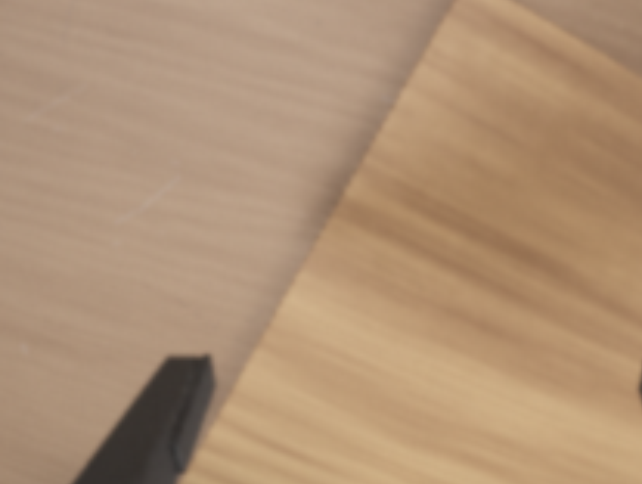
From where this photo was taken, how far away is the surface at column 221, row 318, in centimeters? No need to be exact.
20 centimeters

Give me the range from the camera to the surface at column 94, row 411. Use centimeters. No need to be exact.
23 centimeters

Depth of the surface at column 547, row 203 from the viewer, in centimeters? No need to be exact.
18 centimeters

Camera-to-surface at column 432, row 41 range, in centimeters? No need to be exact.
16 centimeters

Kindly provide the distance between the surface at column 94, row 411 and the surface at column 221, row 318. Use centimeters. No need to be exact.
6 centimeters

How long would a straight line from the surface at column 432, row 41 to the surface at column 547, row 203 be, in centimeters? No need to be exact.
5 centimeters

